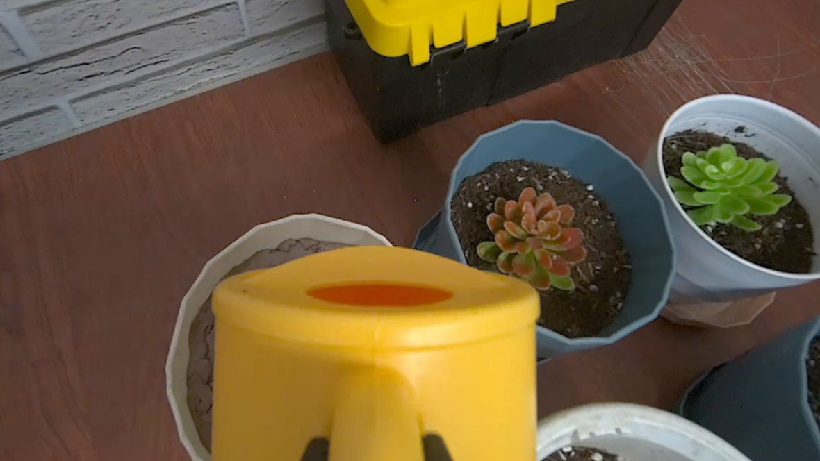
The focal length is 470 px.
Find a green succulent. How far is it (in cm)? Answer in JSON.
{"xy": [728, 188], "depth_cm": 31.7}
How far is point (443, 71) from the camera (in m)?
0.391
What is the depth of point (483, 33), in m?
0.346
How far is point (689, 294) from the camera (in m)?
0.342
